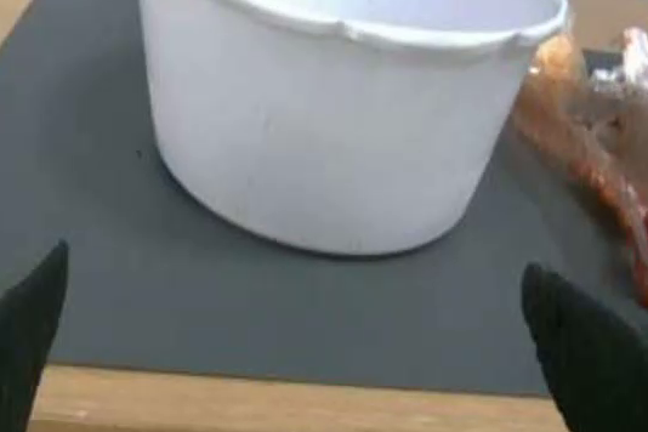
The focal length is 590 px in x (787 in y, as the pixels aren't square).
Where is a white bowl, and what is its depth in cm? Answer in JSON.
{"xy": [342, 44], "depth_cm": 22.7}
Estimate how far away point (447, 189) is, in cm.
28.2
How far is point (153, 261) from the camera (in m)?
0.27
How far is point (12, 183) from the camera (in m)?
0.30
